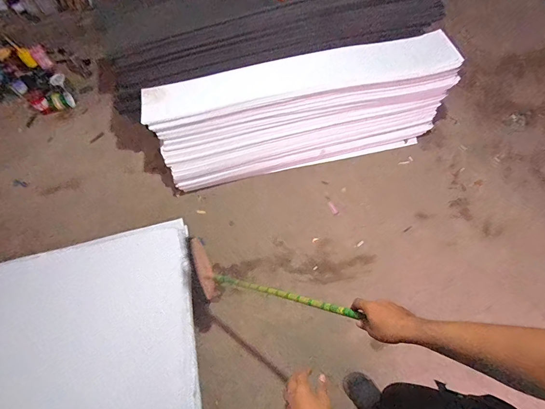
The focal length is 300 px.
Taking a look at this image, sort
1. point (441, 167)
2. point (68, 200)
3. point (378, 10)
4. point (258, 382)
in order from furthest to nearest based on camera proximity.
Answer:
point (68, 200) > point (441, 167) > point (378, 10) > point (258, 382)

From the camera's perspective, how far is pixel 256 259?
1.547m

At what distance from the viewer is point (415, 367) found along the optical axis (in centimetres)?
120.2

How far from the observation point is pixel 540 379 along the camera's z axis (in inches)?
15.80

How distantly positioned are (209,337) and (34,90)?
80.32 inches

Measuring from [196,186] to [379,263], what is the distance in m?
1.053

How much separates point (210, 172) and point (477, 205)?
4.513 feet

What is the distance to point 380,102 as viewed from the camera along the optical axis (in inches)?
60.91

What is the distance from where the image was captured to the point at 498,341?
43.8 cm

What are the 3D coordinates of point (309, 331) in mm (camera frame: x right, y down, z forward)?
(165, 567, 1358)

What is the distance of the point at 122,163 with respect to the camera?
1.945 m

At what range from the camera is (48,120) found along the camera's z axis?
201.3 cm

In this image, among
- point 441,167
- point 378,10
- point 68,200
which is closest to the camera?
point 378,10

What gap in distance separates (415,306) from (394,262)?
8.51 inches

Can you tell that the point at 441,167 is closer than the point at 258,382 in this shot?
No

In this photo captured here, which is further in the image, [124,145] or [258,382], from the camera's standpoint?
[124,145]

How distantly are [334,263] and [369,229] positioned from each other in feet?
0.856

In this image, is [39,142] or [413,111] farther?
[39,142]

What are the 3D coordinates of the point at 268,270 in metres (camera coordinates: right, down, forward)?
(-0.020, 0.328, 1.517)

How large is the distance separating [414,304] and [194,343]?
40.62 inches

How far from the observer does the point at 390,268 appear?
4.942 feet

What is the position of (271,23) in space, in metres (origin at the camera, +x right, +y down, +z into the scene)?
(-0.006, -0.930, 1.563)

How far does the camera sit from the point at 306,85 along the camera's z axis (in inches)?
59.48
